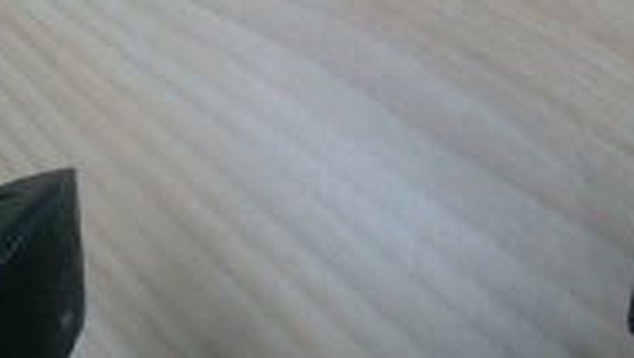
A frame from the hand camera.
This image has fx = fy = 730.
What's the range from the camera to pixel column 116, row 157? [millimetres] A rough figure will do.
138 millimeters
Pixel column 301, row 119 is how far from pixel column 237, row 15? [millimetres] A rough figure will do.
31 millimeters
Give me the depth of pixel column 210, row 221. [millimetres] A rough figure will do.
130 millimeters
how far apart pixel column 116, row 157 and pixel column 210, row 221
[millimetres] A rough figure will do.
24 millimeters
